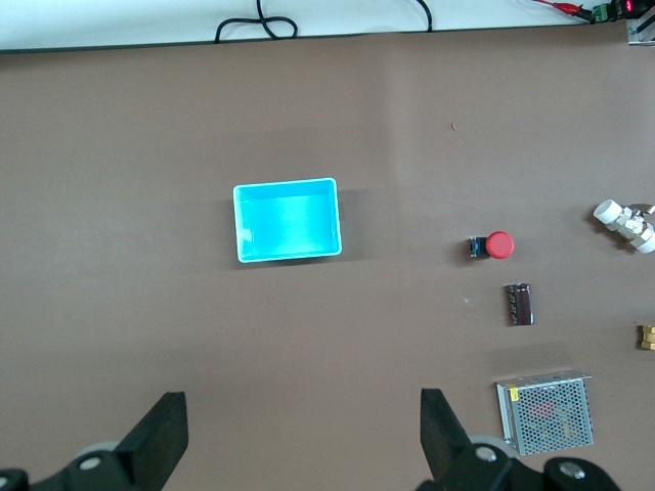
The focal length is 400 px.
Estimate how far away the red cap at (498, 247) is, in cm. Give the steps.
Actual span: about 3.8 cm
Opposite edges: (497, 258), (502, 231)
Apparent span = sqrt((502 - 497)^2 + (258 - 231)^2) = 27 px
Depth = focal length * actual span / apparent span = 400 * 3.8 / 27 = 56.3 cm
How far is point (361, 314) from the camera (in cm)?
61.6
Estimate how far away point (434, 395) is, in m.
0.142
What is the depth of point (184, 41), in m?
0.631
